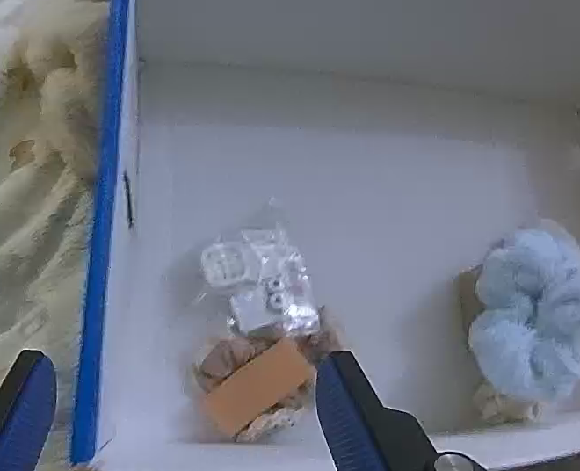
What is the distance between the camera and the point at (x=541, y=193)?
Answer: 0.340 meters.
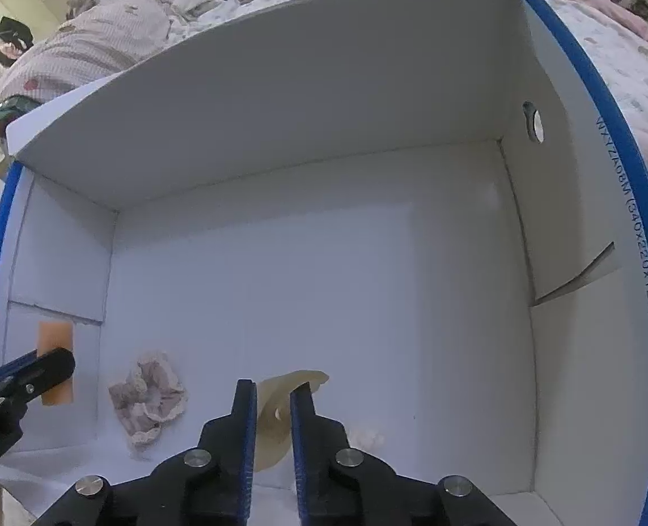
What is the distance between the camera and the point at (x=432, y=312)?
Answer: 0.187 meters.
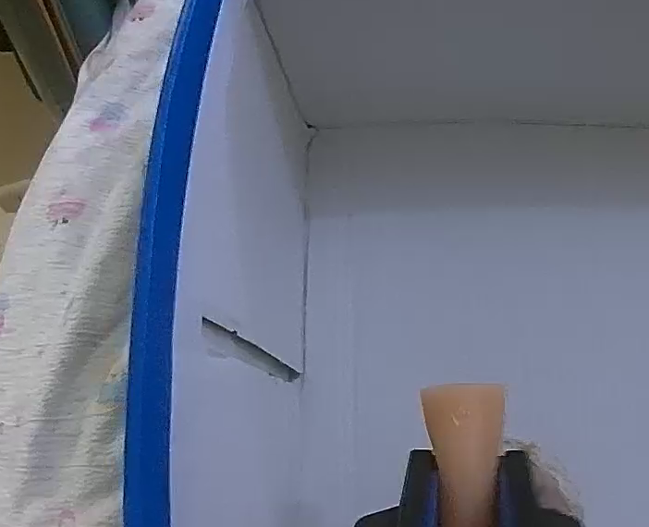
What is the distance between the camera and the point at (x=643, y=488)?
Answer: 0.171 meters.
